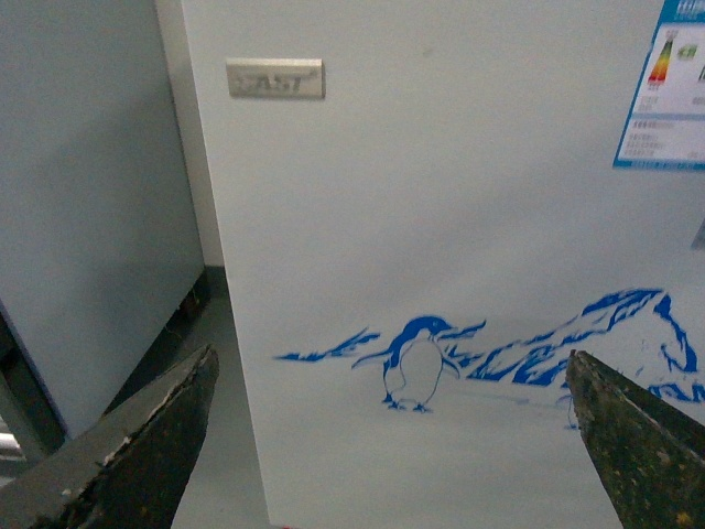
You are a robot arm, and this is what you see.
(1) How much distance separates the camera from the point at (x=618, y=378) (cm)?
Solution: Approximately 8.8 centimeters
(2) Along the viewing direction, how far away is the point at (x=29, y=421) (cm)?
Solution: Approximately 62.0 centimeters
(3) Estimate depth: the point at (x=22, y=452). In cm, please.
Solution: Approximately 65.3 centimeters
(4) What distance separates the point at (x=282, y=164) from the camera (cm)?
Solution: Approximately 35.4 centimeters
(5) Tell me how much more distant the point at (x=284, y=291) is than the point at (x=458, y=160). In cm, please.
Solution: Approximately 8.7 centimeters
(6) what depth is the point at (x=274, y=355) at
In cm, please.
Solution: Approximately 46.3 centimeters
(7) Now find how far the point at (x=29, y=421) is from the point at (x=618, y=378). In cm, please.
Solution: Approximately 76.4 centimeters
